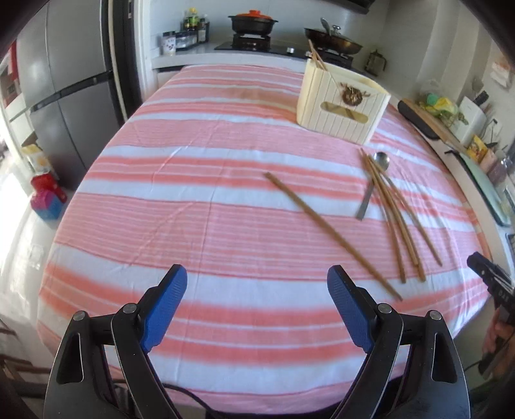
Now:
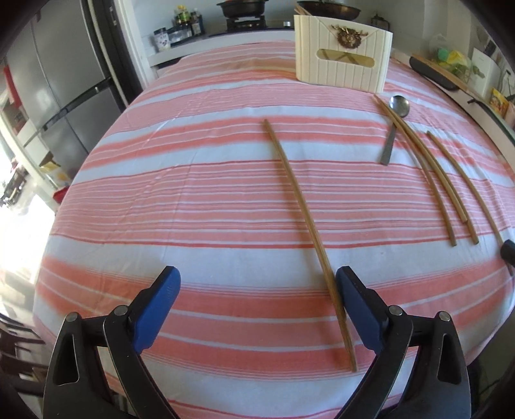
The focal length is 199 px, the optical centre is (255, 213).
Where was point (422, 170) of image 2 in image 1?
[388, 223]
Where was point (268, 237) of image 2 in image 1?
[277, 272]
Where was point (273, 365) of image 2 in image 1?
[282, 357]
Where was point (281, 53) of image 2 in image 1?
[283, 84]
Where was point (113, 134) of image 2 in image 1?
[121, 145]
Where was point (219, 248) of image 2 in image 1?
[242, 278]
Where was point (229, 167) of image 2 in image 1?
[244, 211]
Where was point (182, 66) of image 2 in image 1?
[187, 79]
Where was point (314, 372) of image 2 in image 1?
[307, 361]
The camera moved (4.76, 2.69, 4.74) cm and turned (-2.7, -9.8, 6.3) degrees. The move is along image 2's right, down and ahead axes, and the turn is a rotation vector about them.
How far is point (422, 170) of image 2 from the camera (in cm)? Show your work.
In image 1: (388, 223)
Lens distortion: too large to triangulate
Estimated depth: about 15.1 cm
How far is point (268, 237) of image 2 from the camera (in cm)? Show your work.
In image 1: (277, 272)
Lens distortion: small
Without the rotation = (277, 272) rotated by (2.7, 9.8, -6.3) degrees = (318, 259)
Shift in x = 318 - 268 = 50 px
Pixels from centre = 318 - 255 = 63 px
Depth = (focal length * move right - pixels from centre * move ahead) / shift = (199 * 4.76 - 63 * 4.74) / 50 = (947.24 - 298.62) / 50 = 648.62 / 50 = 13.0 cm
